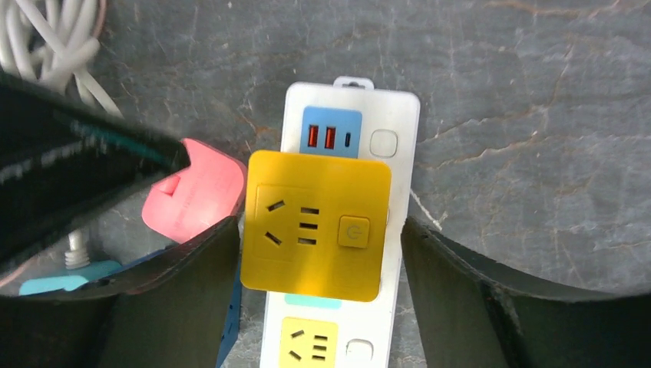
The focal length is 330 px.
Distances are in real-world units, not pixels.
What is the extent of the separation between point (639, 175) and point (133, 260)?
1.132ft

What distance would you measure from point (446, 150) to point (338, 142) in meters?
0.077

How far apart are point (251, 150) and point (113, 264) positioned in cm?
12.7

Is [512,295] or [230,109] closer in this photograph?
[512,295]

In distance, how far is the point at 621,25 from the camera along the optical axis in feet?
0.687

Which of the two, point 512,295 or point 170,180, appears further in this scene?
point 170,180

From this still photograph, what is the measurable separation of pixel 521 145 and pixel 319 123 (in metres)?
0.134

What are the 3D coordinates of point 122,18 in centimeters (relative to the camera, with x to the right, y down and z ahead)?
(-13.8, -11.5, 22.6)

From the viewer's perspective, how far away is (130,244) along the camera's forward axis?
234 mm

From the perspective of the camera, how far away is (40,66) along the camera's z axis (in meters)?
0.212

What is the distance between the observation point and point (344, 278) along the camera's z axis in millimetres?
137

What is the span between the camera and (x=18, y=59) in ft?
0.671

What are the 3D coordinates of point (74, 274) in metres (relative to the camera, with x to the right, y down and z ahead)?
(-0.158, 0.057, 0.209)

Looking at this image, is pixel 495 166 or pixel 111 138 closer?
pixel 111 138

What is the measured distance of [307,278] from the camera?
13.7 cm

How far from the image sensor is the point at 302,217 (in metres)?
0.136

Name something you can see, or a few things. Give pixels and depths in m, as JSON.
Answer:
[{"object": "yellow cube plug", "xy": [315, 224], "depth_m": 0.138}, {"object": "white power strip", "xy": [384, 107], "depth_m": 0.189}]

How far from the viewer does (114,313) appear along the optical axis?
0.198ft
